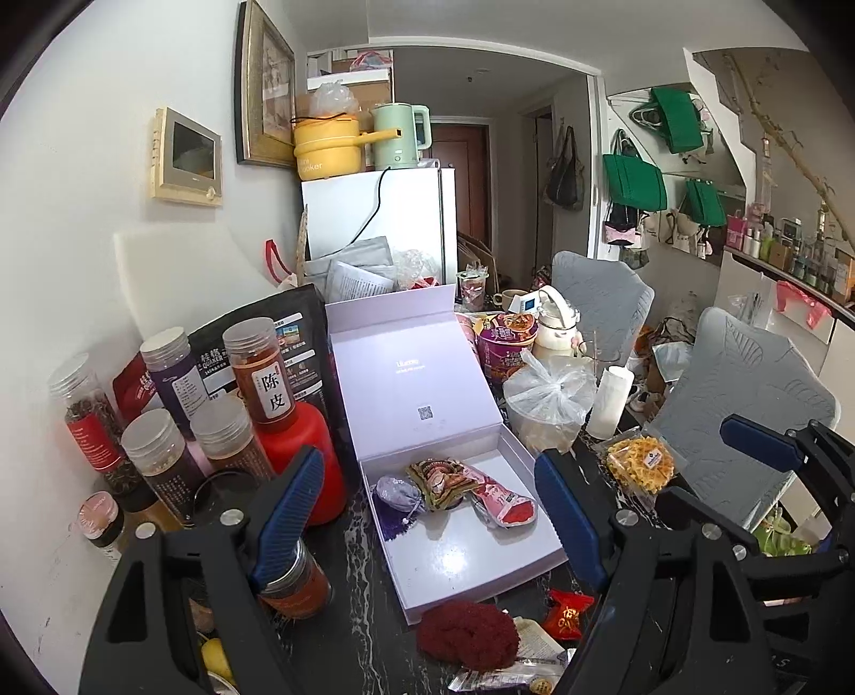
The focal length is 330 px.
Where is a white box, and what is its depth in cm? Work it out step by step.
Position in the image: (405, 358)
Edge pixels: (360, 467), (501, 420)
Apparent size = √((501 - 360)² + (467 - 420)²) = 149 px
Real size ≈ 21.9 cm
Distance = focal length · real size / apparent size = 330 · 21.9 / 149 = 48.5 cm
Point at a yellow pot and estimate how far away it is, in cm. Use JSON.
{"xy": [327, 148], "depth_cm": 83.0}
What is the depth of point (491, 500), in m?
0.398
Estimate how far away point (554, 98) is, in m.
1.790
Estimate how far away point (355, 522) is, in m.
0.404
